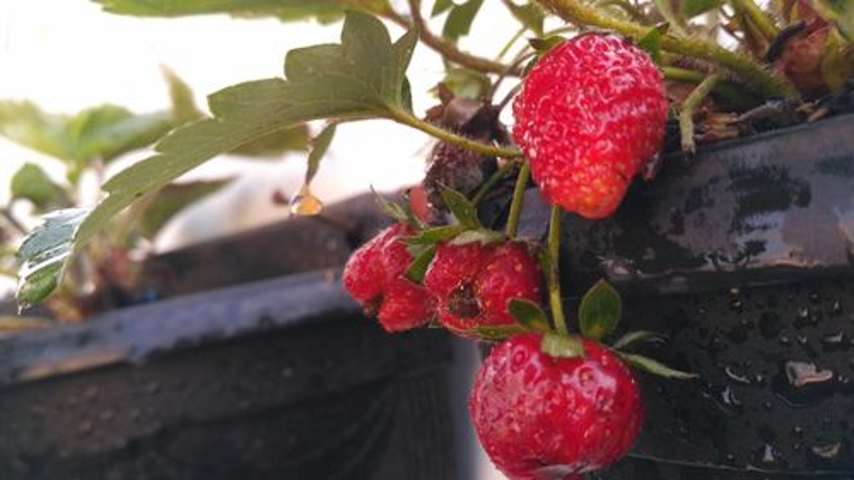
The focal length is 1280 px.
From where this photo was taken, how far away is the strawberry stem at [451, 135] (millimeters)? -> Close to 251 millimeters.
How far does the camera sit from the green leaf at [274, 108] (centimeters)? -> 23.9 centimeters or so.
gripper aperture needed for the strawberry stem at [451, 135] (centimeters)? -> About 0.2 centimeters, judging by the image.
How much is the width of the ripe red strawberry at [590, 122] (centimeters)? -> It's about 3.0 centimeters across.
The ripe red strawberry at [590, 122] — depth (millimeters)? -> Somewhere near 215 millimeters.
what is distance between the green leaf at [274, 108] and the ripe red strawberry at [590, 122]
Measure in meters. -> That's roughly 0.061 meters.
